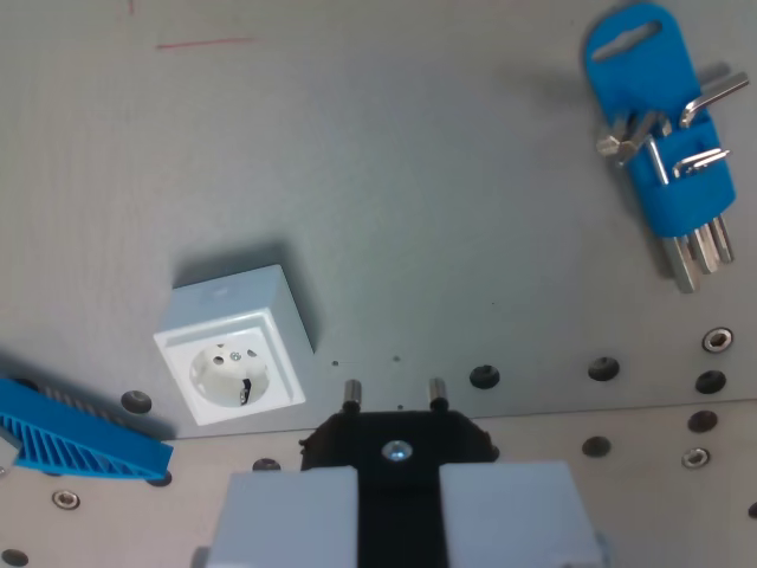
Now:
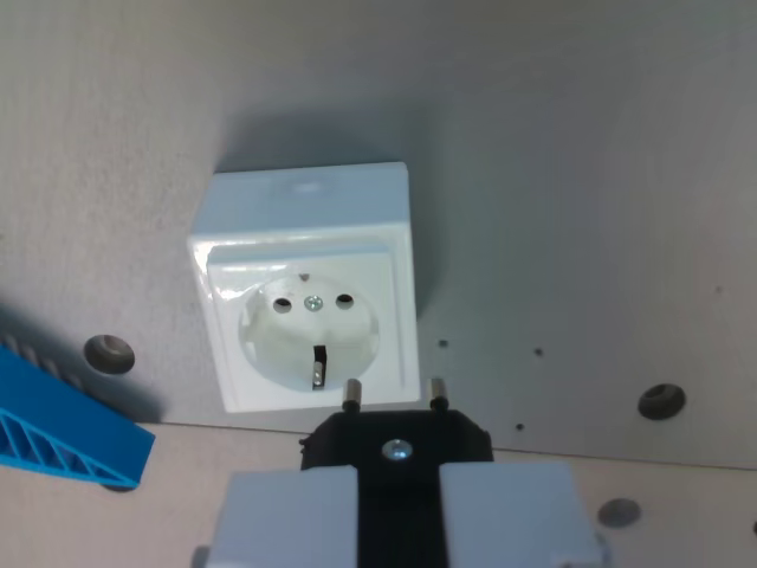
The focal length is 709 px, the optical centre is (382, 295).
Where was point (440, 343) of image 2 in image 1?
[333, 363]
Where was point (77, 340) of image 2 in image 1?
[115, 396]
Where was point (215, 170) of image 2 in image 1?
[173, 287]
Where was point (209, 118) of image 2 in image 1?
[162, 260]
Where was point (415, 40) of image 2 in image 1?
[264, 200]
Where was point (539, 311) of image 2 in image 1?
[387, 334]
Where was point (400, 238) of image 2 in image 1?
[266, 316]
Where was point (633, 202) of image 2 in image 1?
[420, 263]
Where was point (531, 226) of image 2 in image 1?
[365, 286]
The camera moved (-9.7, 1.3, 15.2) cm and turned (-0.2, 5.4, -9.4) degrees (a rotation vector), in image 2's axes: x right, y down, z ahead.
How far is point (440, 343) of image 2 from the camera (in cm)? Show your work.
Same point in image 1: (333, 363)
Lens distortion: small
With the camera's turn undone = (333, 363) rotated by (0.2, -5.4, 9.4) degrees = (255, 347)
Parallax in x = 255 − 440 = -185 px
Pixels from centre = 255 − 382 = -127 px
Depth = (focal length × move right − pixels from centre × move ahead) / parallax = (709 × (-9.7) − (-127) × 15.2) / (-185) = (-6877.3 − (-1930.4)) / (-185) = -4946.9 / (-185) = 26.7 cm
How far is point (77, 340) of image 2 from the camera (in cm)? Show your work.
Same point in image 1: (115, 396)
Lens distortion: small
With the camera's turn undone = (115, 396) rotated by (0.2, -5.4, 9.4) degrees = (23, 345)
Parallax in x = 23 − 77 = -54 px
Pixels from centre = 23 − 382 = -359 px
Depth = (focal length × move right − pixels from centre × move ahead) / parallax = (709 × (-9.7) − (-359) × 15.2) / (-54) = (-6877.3 − (-5456.8)) / (-54) = -1420.5 / (-54) = 26.3 cm
